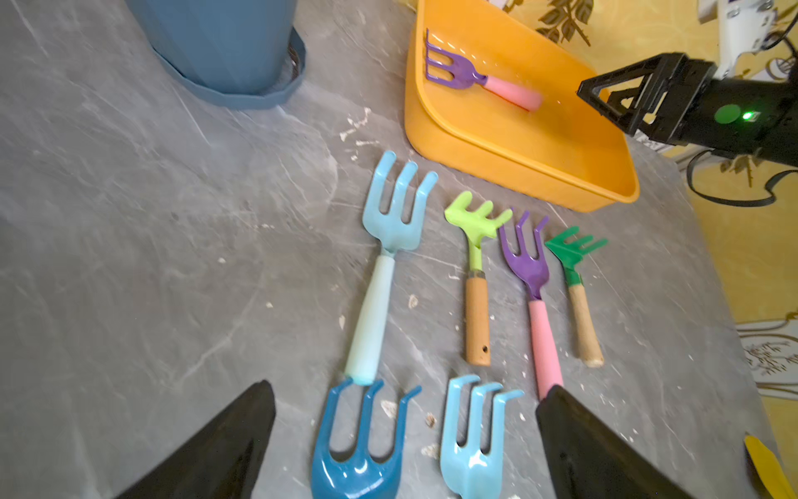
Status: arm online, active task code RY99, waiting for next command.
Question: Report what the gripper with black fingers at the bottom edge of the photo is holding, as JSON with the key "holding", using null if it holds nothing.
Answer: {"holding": null}

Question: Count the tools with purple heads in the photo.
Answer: There are two tools with purple heads.

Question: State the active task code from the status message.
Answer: The active task code is RY99.

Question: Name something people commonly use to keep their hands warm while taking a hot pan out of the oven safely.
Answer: Oven mitts

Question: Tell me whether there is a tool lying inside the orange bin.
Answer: Yes, a tool is lying inside the orange bin.

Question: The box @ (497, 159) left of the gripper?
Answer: No.

